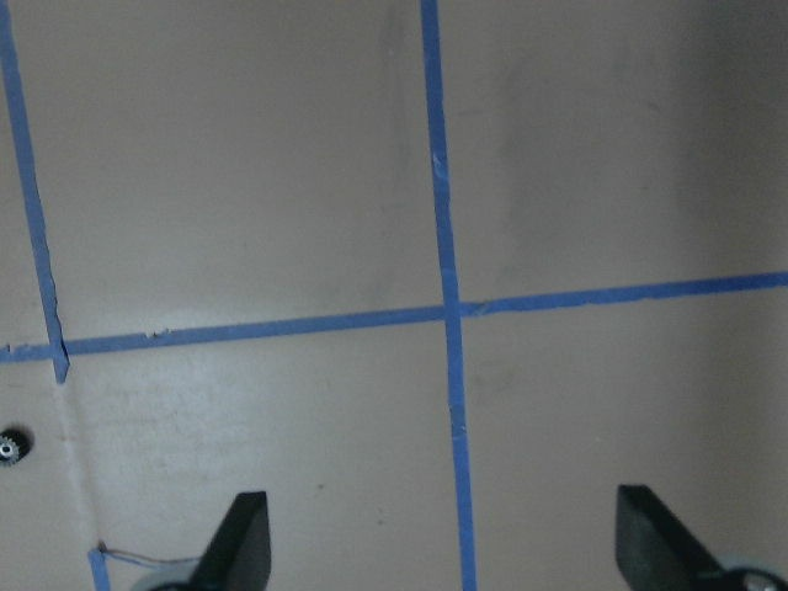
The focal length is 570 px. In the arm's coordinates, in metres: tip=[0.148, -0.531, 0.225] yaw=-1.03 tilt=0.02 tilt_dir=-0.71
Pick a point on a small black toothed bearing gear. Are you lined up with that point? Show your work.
Small black toothed bearing gear: at (15, 443)
Going straight down, the gripper lands at: (409, 353)
Error right in the image ≈ -0.253 m
Error up in the image ≈ -0.052 m
Image right, in the arm's axes = (cos(yaw), sin(yaw)) = (cos(-1.03), sin(-1.03)) = (0.515, -0.857)
Image up, in the arm's axes = (-sin(yaw), cos(yaw)) = (0.857, 0.515)
Move = error right · image right + error up · image up = -0.253 · (0.515, -0.857) + (-0.052) · (0.857, 0.515) = (-0.175, 0.190) m
New position = tip + move = (0.148, -0.531) + (-0.175, 0.190) = (-0.027, -0.341) m
Length of the move = √((-0.175)² + 0.190²) = 0.258 m
Lined up (within 0.02 m)? 0.258 ≥ 0.02, so no
